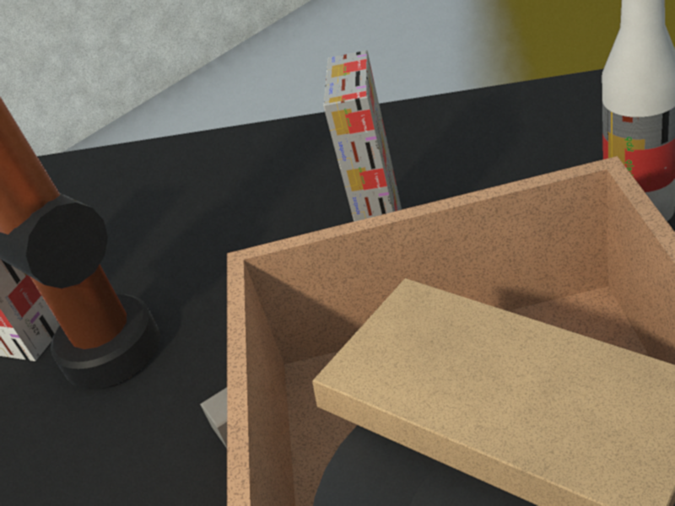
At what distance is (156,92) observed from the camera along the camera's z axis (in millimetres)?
3132

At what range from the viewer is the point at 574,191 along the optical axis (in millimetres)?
585

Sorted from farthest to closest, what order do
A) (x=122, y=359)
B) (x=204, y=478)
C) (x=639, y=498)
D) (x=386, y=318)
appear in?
(x=122, y=359), (x=204, y=478), (x=386, y=318), (x=639, y=498)

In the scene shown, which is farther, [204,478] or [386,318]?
[204,478]

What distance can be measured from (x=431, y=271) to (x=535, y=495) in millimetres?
240

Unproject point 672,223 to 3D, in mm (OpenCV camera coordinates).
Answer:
(294, -26, 692)

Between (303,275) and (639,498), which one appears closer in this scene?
(639,498)

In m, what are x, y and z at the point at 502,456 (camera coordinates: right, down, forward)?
(0.085, 0.105, 0.409)

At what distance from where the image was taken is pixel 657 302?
538 millimetres

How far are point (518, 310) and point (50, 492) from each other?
399 mm

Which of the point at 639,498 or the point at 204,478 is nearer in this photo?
the point at 639,498

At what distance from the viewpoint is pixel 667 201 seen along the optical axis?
68.3 centimetres

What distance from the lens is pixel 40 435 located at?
2.185 ft

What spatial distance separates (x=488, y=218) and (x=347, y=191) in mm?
140

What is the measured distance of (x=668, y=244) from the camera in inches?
19.80

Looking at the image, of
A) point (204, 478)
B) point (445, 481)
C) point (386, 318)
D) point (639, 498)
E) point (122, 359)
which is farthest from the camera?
point (122, 359)

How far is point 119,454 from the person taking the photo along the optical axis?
63.0cm

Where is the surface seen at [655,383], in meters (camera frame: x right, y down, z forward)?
(0.175, 0.072, 0.436)

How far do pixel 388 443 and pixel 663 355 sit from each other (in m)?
0.219

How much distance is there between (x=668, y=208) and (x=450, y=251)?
221 mm

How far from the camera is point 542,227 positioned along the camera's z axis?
60.3 cm

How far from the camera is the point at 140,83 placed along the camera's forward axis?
3.069 m

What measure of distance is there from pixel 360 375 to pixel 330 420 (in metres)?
0.151
